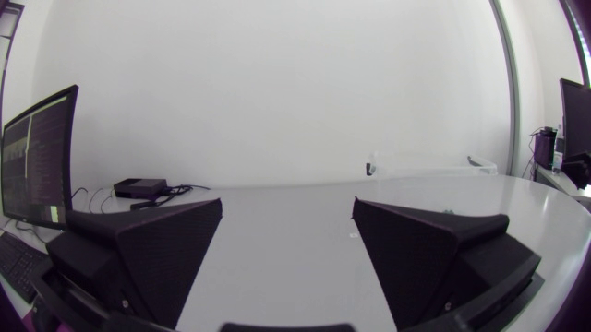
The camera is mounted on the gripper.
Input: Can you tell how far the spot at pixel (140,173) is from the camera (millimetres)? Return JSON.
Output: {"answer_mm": 796}
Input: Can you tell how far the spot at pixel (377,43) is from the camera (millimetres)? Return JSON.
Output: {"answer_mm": 712}
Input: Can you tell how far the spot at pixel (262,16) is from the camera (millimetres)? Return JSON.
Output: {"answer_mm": 694}
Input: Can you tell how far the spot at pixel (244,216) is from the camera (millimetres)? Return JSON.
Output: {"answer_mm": 570}
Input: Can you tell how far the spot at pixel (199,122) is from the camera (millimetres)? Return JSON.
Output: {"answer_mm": 762}
